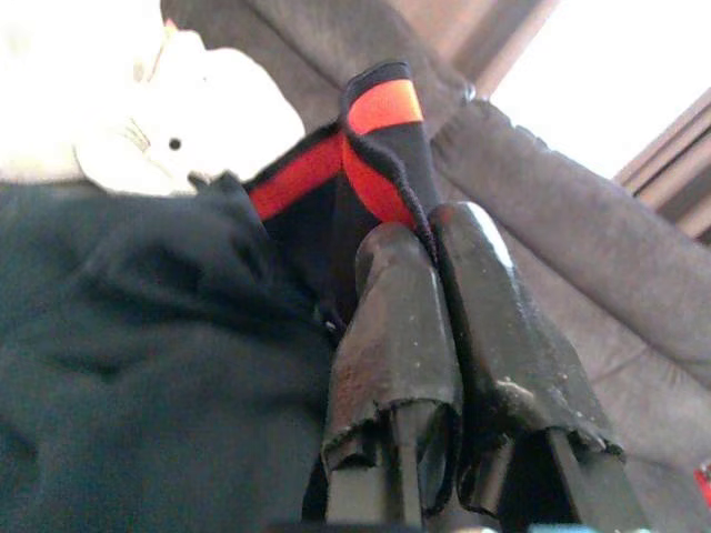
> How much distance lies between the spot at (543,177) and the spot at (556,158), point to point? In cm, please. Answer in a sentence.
The distance separating the spot at (543,177) and the spot at (556,158) is roughly 4.5cm.
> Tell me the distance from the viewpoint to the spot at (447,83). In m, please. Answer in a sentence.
The spot at (447,83) lies at roughly 0.938m from the camera.
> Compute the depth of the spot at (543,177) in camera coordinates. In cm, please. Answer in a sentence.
The z-distance from the camera to the spot at (543,177) is 91.2cm.
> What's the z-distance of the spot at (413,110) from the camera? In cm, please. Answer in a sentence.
The spot at (413,110) has a depth from the camera of 11.4cm.
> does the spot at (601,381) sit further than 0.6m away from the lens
yes
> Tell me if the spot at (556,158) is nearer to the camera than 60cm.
no
